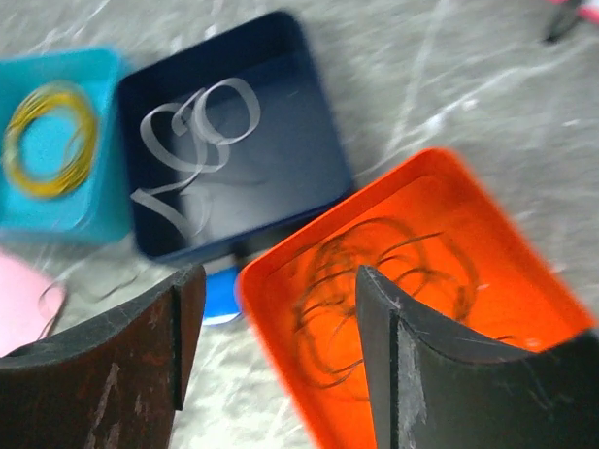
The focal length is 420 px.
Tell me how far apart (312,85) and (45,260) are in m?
0.32

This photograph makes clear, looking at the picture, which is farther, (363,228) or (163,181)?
(163,181)

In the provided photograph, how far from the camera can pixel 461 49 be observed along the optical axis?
1.207 feet

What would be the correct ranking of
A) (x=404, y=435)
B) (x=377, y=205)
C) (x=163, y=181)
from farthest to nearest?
1. (x=163, y=181)
2. (x=377, y=205)
3. (x=404, y=435)

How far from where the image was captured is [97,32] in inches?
19.21

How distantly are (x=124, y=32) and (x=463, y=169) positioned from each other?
40.9 centimetres

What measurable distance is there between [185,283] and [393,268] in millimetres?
237

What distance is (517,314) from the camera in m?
0.30

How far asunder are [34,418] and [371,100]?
0.36 m

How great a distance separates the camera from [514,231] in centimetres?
26.5

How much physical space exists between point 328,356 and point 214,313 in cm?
9.8

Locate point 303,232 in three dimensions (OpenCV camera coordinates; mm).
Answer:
(3, 6, 304)

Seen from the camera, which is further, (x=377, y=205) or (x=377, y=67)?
(x=377, y=67)

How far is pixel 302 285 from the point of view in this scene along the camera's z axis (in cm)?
34.8

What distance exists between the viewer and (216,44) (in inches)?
14.72

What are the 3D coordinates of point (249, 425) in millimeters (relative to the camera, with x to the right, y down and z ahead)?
(-40, 160, 334)

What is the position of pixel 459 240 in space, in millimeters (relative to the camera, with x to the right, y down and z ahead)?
(124, 12, 327)

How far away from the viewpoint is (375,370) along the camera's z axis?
0.11 m

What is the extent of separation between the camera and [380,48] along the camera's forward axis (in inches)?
15.30

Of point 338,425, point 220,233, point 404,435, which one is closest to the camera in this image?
point 404,435

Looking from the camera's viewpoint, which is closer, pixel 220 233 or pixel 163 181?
pixel 220 233

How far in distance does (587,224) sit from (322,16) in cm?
29.9

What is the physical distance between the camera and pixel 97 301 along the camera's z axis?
39.7cm
